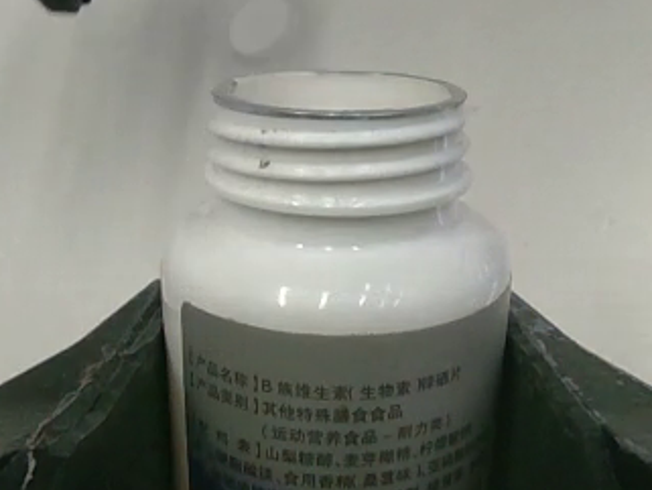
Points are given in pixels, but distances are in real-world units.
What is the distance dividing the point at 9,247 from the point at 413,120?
46.5cm

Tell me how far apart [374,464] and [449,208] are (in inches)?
1.34

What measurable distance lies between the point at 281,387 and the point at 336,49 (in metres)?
0.34

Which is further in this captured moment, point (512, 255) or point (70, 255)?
point (70, 255)

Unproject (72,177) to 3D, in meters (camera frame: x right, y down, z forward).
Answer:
(-0.159, -0.042, 0.499)

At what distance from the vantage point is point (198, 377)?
107 millimetres

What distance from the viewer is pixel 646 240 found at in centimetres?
31.1

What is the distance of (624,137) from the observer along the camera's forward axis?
12.88 inches

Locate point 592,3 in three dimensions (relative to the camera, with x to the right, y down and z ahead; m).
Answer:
(0.120, -0.109, 0.352)

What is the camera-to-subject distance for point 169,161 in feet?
1.50

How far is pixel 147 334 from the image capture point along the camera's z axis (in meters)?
0.11

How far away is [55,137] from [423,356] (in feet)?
1.54

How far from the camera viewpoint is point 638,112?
1.073 feet

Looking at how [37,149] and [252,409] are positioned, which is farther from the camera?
[37,149]

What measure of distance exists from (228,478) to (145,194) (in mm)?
372

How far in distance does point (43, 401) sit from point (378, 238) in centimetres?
4.3

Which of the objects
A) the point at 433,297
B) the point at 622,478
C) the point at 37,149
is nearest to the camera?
the point at 622,478

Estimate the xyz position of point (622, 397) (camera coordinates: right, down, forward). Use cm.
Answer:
(3.3, 1.7, 9.0)

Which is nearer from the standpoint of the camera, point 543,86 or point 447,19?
point 543,86

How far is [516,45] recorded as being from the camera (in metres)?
0.37

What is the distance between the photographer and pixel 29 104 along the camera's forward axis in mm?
545

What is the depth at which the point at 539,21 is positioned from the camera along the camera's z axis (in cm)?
36.3

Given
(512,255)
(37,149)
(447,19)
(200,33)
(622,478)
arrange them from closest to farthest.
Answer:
(622,478), (512,255), (447,19), (200,33), (37,149)
